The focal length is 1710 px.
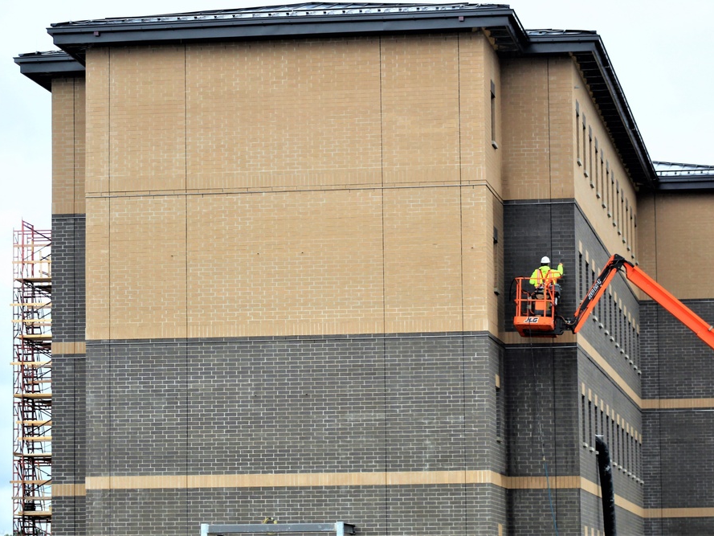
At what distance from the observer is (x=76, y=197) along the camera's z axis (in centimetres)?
4849

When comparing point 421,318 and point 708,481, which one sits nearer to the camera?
point 421,318

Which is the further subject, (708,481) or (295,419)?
(708,481)

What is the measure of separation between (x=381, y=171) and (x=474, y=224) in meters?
2.69

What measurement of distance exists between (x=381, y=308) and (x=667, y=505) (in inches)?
1041

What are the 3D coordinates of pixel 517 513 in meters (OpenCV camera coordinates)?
(4.20, 6.40, 44.71)

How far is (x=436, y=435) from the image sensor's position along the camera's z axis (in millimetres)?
42058

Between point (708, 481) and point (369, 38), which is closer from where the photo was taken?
point (369, 38)

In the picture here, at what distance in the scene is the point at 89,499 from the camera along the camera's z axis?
42483 millimetres

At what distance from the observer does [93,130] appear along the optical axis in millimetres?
44014

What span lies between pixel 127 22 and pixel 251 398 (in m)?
10.3

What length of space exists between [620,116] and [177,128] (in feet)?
55.5

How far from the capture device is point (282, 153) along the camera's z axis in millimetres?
43379

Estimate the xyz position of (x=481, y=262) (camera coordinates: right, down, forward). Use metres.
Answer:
(3.09, -0.14, 42.46)

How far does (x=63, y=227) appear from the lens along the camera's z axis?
48.4 meters

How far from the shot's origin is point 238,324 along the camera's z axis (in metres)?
42.9

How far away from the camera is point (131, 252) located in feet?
142

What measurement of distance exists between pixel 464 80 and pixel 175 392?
10702 mm

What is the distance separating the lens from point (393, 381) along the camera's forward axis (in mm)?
42311

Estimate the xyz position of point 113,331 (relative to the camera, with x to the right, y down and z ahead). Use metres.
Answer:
(-6.14, 1.60, 43.17)

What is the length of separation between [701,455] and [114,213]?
30.5m
